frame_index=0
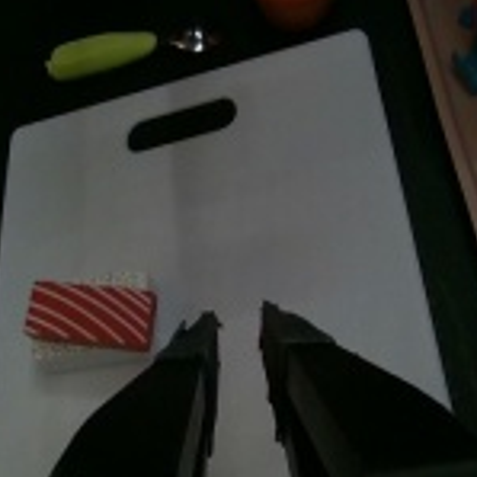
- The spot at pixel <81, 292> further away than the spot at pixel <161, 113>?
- No.
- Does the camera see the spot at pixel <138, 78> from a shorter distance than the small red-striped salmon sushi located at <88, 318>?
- No.
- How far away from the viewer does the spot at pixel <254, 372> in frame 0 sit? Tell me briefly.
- Estimated at 28.8cm.
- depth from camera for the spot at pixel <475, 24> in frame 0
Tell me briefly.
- 33.4cm.
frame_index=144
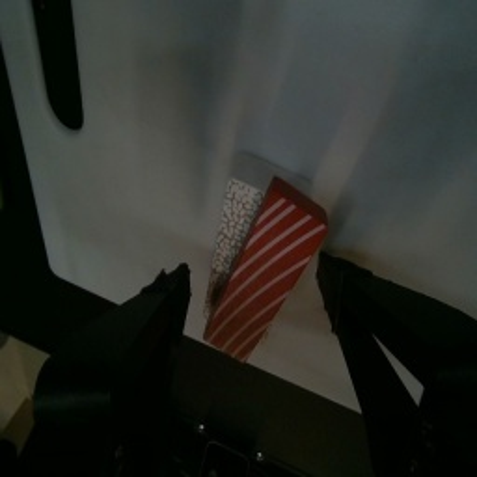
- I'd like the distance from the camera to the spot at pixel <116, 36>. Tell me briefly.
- Somewhere near 13.9cm.
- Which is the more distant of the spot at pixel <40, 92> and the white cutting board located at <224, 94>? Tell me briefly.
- It would be the spot at pixel <40, 92>.
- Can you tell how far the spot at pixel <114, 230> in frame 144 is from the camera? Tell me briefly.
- The camera is 19.6cm from the spot at pixel <114, 230> in frame 144.
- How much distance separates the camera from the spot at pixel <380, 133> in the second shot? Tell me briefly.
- About 13.0cm from the camera.
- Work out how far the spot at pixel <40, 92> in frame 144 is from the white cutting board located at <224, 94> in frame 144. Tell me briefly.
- It comes to 10.7cm.
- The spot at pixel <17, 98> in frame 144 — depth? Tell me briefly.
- Its depth is about 16.7cm.
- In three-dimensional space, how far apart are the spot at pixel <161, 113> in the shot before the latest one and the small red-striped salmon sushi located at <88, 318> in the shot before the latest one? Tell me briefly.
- The distance is about 14.0cm.
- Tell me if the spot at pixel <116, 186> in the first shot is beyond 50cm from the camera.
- No.
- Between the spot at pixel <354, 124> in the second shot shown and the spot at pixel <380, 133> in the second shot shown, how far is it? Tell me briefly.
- They're about 1.2cm apart.
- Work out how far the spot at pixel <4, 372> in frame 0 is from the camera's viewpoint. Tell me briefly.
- Somewhere near 31.6cm.
